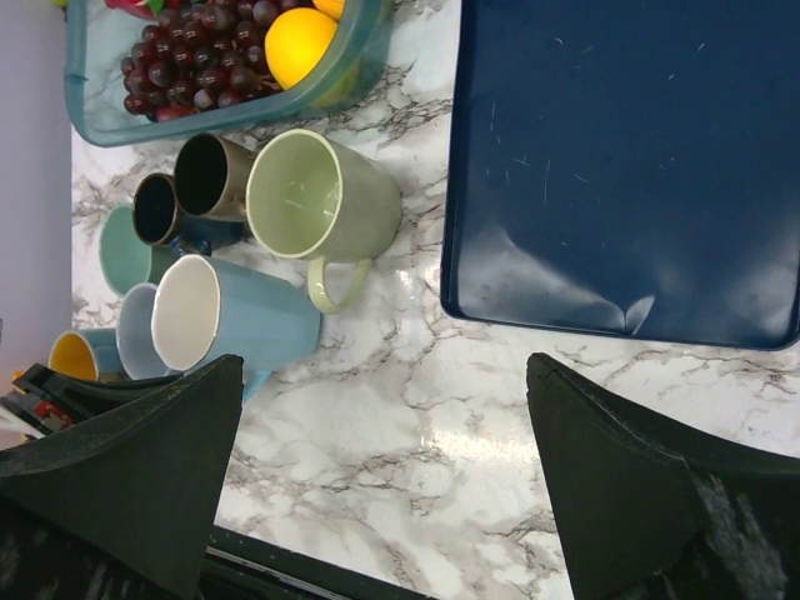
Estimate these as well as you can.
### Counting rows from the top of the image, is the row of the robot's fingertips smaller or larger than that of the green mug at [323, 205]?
larger

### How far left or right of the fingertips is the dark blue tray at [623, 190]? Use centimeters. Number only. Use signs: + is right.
+14.7

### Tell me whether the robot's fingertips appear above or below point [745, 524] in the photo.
above

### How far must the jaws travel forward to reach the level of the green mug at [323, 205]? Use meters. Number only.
0.239

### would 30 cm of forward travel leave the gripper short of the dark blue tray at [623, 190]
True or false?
false

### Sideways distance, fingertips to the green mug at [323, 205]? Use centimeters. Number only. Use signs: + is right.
-5.8

